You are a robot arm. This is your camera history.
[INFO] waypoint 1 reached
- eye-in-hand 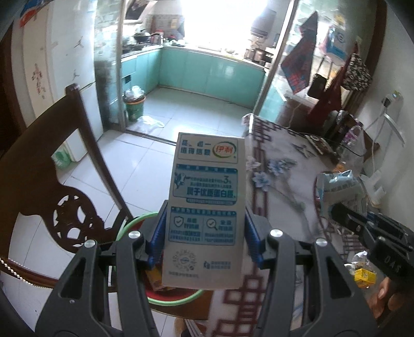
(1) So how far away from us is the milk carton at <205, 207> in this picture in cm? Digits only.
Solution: 9.8
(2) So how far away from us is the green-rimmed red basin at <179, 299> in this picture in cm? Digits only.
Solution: 26.8
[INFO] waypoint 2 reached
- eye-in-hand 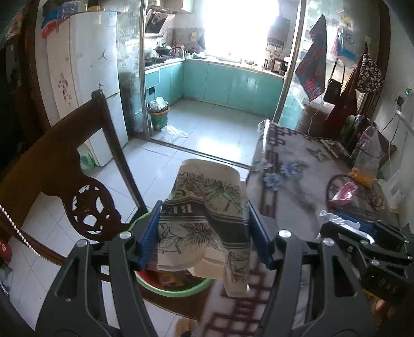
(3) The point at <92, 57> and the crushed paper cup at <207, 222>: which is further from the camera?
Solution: point at <92, 57>
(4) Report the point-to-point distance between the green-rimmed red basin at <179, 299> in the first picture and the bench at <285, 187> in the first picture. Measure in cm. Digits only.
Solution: 41.3
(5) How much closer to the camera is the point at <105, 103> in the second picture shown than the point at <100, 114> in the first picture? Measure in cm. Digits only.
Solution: 107.3
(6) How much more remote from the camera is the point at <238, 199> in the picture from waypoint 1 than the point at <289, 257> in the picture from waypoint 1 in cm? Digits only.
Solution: 4.3
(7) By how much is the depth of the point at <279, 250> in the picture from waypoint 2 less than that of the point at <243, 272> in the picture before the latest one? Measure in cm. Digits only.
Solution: 19.3
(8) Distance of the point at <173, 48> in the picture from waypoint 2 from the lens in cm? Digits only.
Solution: 209.2
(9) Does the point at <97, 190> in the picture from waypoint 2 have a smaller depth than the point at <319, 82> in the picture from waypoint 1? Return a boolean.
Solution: true
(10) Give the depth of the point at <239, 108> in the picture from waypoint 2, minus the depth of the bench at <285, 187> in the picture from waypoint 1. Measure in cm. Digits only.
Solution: 214.1
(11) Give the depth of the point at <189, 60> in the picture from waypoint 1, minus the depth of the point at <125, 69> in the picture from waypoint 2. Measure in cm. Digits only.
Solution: 84.0
